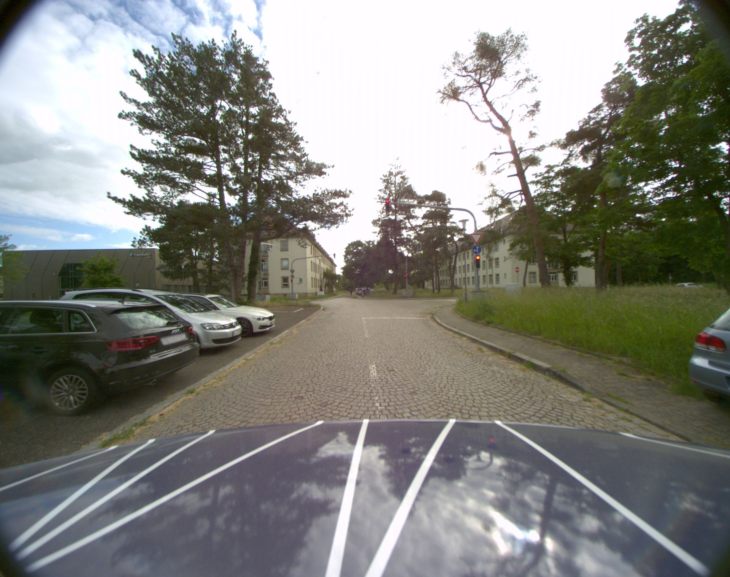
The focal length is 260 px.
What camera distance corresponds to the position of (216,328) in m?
6.35

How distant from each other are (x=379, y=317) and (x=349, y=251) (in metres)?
45.3

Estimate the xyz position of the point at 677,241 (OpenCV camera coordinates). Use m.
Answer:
(18.33, -2.93, 15.09)

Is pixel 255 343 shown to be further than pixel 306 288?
No

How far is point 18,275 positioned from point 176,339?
42073 mm

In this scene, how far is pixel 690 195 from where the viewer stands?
46.8ft

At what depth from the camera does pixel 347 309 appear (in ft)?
65.8

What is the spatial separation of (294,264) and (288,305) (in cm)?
2846

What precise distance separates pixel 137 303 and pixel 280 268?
44.6 metres

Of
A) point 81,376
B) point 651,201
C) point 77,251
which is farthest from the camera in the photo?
point 77,251

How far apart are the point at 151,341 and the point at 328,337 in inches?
225

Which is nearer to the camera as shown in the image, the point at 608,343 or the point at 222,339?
the point at 608,343

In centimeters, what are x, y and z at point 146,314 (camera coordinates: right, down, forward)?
(-356, 38, 415)

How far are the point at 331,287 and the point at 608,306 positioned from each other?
215ft

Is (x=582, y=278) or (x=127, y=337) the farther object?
(x=582, y=278)

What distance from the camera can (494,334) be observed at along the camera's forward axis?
337 inches

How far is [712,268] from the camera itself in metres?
15.9

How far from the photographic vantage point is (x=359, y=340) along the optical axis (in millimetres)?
8239

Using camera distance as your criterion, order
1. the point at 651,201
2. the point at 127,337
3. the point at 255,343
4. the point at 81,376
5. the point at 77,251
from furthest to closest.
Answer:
the point at 77,251, the point at 651,201, the point at 255,343, the point at 127,337, the point at 81,376

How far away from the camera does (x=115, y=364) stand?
10.8ft

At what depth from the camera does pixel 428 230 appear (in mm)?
37685

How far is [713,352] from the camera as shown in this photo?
2826 millimetres

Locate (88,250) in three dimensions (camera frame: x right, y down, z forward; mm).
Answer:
(-52155, -7680, 48108)
